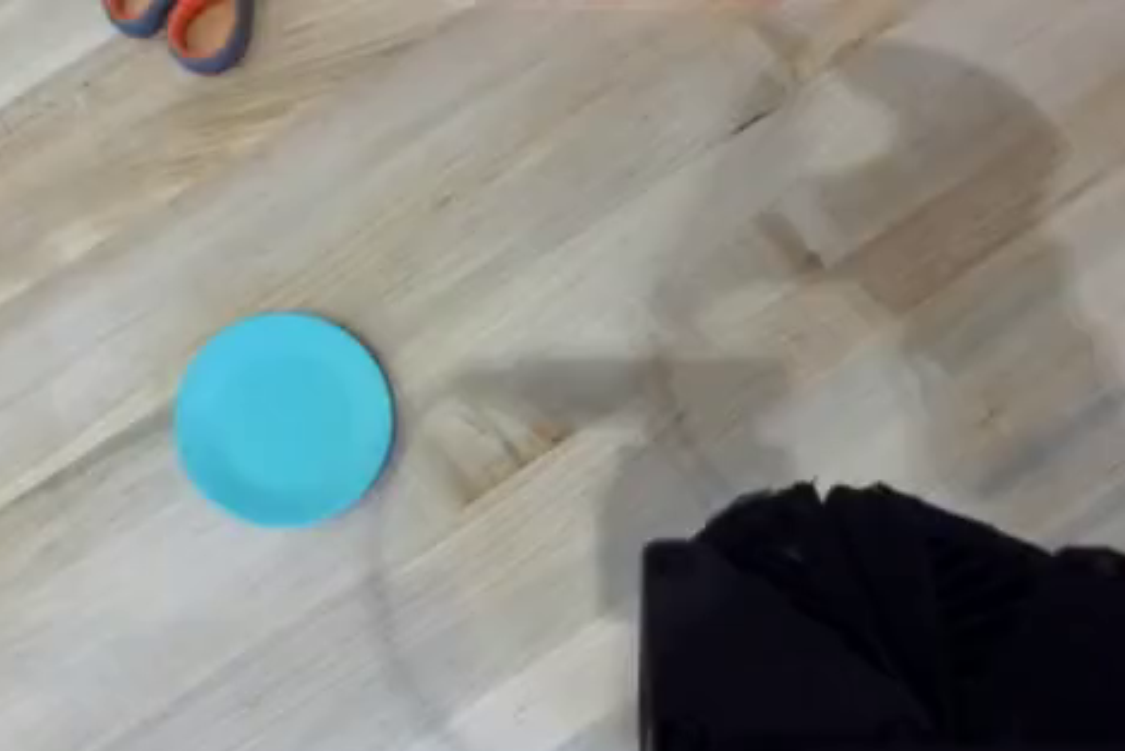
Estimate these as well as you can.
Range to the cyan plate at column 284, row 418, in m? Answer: ~0.470 metres
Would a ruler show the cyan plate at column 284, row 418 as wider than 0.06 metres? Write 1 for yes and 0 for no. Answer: 1
